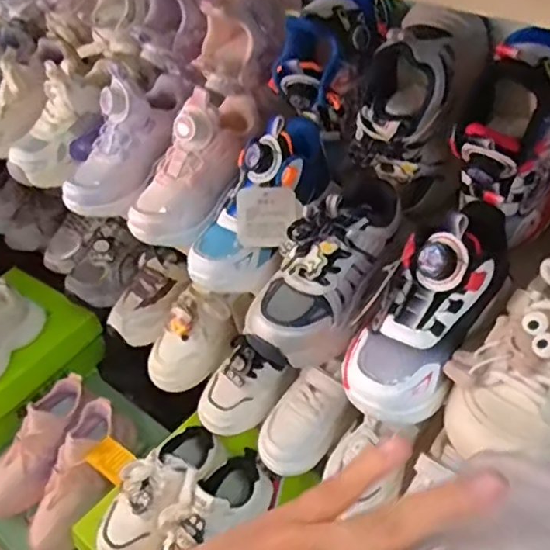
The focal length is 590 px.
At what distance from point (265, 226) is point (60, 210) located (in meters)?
0.513

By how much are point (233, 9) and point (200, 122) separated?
10.6 centimetres

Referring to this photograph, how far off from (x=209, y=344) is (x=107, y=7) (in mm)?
421

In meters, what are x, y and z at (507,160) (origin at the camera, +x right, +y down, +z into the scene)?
(0.170, -0.084, 0.433)

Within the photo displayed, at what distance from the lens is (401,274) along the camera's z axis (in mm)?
458

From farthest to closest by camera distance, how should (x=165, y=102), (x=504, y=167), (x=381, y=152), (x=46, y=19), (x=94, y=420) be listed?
(x=94, y=420)
(x=46, y=19)
(x=165, y=102)
(x=381, y=152)
(x=504, y=167)

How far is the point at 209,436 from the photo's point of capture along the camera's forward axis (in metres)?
0.725

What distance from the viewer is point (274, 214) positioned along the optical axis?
1.701 ft

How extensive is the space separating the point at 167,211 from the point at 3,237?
19.52 inches

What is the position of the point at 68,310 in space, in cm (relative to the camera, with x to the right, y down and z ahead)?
(-32.0, 5.5, 92.1)

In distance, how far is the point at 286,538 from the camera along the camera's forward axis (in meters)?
0.226

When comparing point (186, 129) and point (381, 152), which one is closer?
point (381, 152)

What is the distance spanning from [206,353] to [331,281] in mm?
334

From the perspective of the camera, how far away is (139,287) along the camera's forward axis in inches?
31.82

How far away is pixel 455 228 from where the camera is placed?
1.398 ft

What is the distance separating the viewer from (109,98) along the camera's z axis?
586mm

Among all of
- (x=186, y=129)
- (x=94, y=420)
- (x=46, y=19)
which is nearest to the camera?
(x=186, y=129)

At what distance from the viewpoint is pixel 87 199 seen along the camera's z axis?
612 millimetres

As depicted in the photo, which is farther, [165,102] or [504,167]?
[165,102]

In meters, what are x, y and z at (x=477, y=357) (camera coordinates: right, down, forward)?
(0.143, 0.058, 0.421)

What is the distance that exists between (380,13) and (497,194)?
19.5 centimetres

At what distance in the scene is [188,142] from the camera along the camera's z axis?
0.566 m
